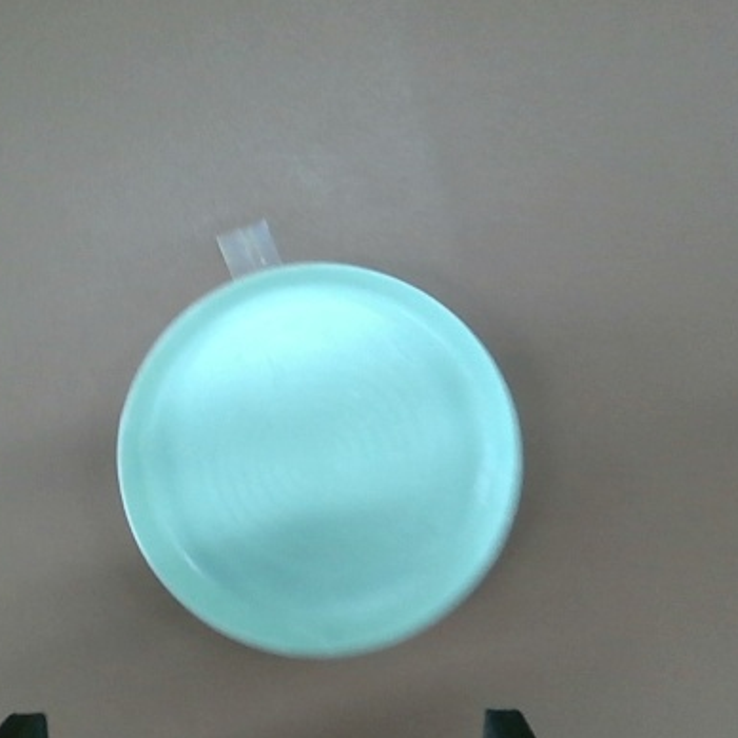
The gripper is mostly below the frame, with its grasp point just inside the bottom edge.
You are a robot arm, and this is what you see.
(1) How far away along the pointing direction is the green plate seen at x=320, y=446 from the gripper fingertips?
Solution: about 18.8 centimetres
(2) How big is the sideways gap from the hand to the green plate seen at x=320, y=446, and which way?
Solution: right by 1.4 centimetres
